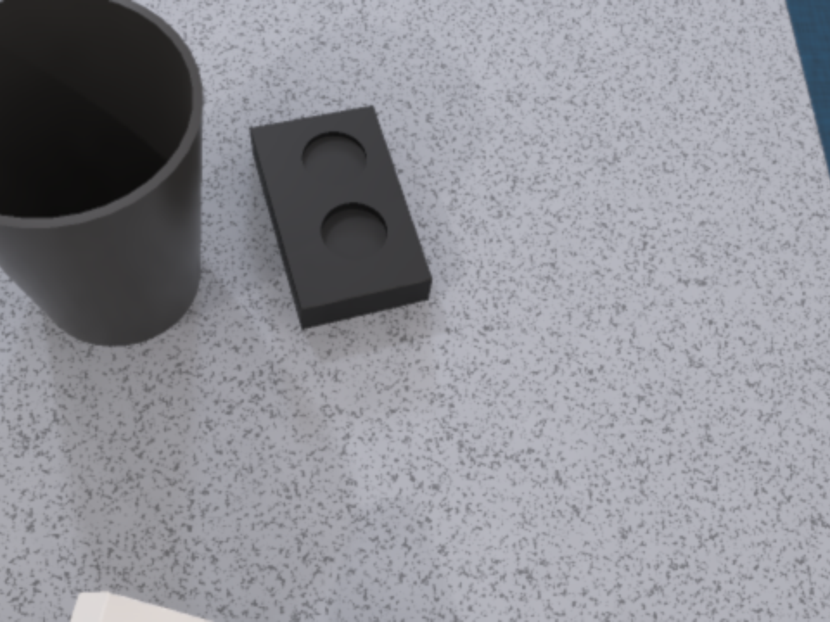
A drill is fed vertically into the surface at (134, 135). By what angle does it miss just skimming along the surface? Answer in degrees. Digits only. 7
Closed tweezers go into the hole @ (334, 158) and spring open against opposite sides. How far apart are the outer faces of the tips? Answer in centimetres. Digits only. 2.6
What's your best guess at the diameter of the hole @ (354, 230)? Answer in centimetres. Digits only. 2.6
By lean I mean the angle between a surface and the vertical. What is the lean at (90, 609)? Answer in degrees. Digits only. 40
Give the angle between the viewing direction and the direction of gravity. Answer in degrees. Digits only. 26
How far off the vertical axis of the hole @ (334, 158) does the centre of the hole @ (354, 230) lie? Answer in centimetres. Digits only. 3.5
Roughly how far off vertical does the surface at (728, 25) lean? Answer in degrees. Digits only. 90
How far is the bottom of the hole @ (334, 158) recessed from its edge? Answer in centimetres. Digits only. 0.3
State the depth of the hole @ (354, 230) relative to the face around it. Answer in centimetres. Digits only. 0.5
